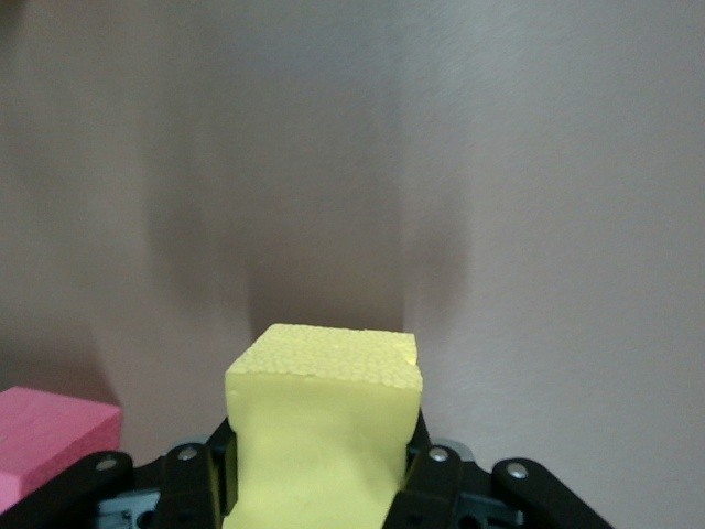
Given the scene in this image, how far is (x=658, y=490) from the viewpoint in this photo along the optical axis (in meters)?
0.190

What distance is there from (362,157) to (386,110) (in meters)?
0.022

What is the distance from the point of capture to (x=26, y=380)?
21.8 cm

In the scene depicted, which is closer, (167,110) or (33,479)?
(33,479)

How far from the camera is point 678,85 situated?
6.81 inches

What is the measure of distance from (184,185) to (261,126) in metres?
0.046

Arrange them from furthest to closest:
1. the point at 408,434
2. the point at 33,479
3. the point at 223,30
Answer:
the point at 223,30 > the point at 33,479 > the point at 408,434

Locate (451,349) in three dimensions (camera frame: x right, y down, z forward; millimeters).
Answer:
(43, 37, 193)

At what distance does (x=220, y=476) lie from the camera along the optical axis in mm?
123

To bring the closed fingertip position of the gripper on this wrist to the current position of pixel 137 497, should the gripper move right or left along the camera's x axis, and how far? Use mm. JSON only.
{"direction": "left", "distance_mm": 44}

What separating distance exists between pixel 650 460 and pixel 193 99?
0.262 meters

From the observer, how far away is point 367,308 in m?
0.195

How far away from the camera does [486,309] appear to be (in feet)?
0.623

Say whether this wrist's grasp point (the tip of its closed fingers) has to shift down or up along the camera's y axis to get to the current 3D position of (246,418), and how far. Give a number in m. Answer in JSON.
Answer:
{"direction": "up", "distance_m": 0.019}

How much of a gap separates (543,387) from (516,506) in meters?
0.102

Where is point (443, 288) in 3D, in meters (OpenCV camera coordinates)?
(0.039, 0.008, 0.191)

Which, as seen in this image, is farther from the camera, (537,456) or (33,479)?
(537,456)

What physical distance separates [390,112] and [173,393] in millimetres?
169

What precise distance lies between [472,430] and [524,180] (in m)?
0.115

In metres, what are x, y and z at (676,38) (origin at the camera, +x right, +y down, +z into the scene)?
(0.129, -0.093, 0.171)

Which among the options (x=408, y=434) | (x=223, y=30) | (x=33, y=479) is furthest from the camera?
(x=223, y=30)

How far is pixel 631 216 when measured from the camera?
180 millimetres

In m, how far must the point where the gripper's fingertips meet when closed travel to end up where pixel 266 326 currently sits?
0.060

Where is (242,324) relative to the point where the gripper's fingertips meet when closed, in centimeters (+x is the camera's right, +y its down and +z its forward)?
(-4.3, -3.6, 3.8)

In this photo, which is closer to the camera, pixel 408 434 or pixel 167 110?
pixel 408 434

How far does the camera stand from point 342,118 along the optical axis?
0.188 m

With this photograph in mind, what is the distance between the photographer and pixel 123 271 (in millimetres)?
206
